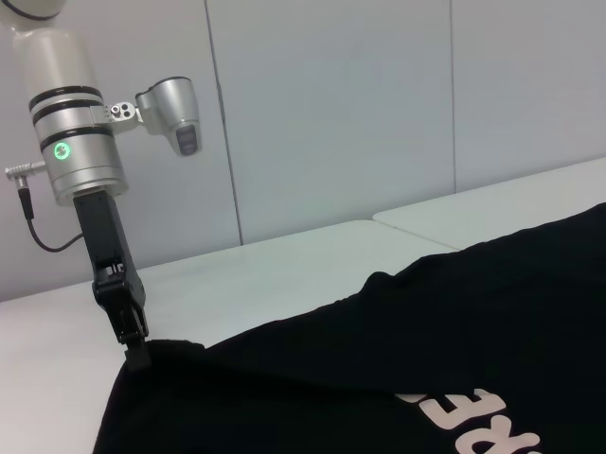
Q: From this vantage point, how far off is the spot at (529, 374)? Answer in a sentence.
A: Seen from the camera, the spot at (529, 374) lies at a depth of 416 mm.
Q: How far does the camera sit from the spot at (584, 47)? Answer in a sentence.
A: The camera's distance to the spot at (584, 47) comes out to 1030 mm.
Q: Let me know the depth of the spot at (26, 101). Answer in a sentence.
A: As far as I can tell, the spot at (26, 101) is 674 mm from the camera.
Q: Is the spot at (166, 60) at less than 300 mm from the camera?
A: no
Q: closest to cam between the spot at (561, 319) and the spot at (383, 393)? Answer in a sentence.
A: Comparing how far the spot at (561, 319) and the spot at (383, 393) are from the camera, the nearer is the spot at (383, 393).
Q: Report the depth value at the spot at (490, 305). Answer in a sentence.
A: The camera's distance to the spot at (490, 305) comes out to 535 mm.
